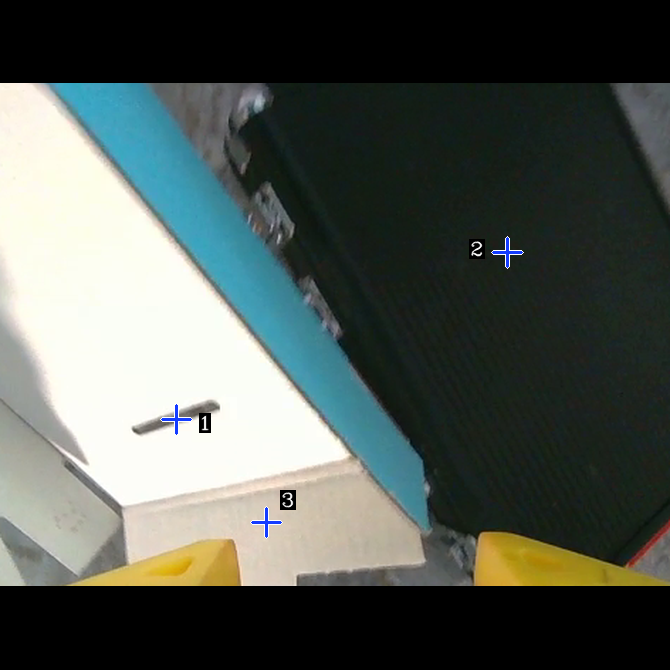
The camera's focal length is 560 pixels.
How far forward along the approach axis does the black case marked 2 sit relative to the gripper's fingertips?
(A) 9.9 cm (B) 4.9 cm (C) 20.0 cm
C
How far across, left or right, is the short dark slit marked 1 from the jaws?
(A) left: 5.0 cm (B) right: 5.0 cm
A
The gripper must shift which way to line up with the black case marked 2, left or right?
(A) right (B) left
A
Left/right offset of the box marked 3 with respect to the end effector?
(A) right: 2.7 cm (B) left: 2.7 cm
B
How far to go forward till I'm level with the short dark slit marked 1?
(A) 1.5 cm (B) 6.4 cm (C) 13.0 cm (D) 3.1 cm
B
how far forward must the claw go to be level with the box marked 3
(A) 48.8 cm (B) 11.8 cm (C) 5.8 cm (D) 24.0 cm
C
